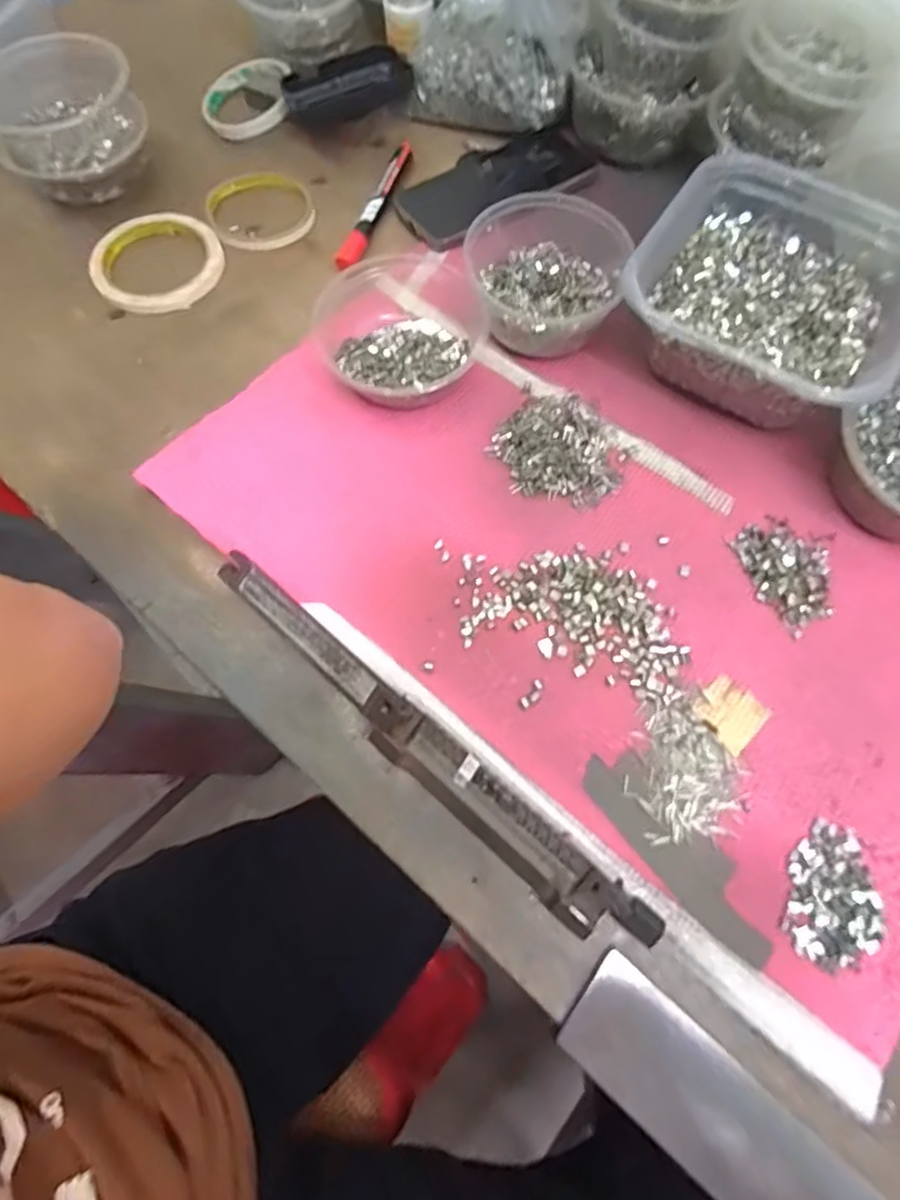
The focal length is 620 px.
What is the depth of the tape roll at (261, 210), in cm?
51.6
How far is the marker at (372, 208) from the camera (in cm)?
51.5
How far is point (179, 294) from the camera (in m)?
0.482
